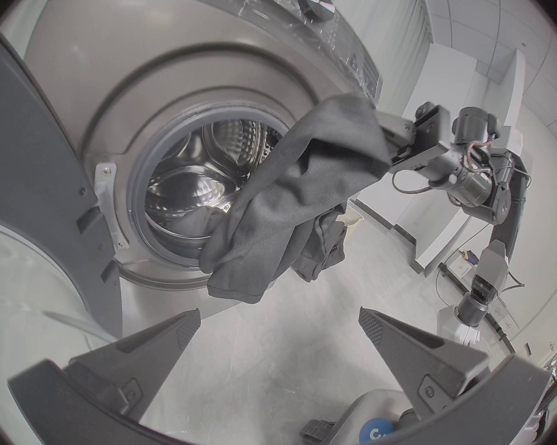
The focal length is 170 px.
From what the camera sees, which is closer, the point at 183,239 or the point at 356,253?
the point at 183,239

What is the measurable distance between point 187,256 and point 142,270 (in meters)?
0.092

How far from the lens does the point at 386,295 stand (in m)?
1.000

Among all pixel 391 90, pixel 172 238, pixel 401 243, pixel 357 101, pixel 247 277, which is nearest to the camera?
pixel 357 101

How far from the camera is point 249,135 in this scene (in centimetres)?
52.4

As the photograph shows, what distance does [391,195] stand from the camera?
83.73 inches

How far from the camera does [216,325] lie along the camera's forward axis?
0.507 metres

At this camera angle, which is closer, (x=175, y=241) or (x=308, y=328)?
(x=175, y=241)

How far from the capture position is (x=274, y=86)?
197 millimetres

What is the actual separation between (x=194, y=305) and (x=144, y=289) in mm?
181

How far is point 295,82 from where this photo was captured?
0.207 m

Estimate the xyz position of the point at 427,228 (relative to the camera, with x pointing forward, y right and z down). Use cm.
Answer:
(201.0, 218.8, 7.9)

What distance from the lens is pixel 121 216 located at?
0.173 m

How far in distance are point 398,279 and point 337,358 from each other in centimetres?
104.9

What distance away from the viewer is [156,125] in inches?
5.68

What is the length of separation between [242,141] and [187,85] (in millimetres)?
419

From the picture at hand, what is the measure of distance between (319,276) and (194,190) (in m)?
0.758

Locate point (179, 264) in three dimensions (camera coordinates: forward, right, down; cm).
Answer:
(29.6, -19.3, 8.2)

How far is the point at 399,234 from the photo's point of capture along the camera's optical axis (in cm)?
234.6

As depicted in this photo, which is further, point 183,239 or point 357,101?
point 183,239

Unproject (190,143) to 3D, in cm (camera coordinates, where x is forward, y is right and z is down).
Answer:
(41.7, -24.5, -22.1)

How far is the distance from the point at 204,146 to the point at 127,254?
0.365 metres

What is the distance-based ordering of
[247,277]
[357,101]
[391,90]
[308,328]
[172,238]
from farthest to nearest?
[391,90] > [308,328] > [172,238] > [247,277] > [357,101]
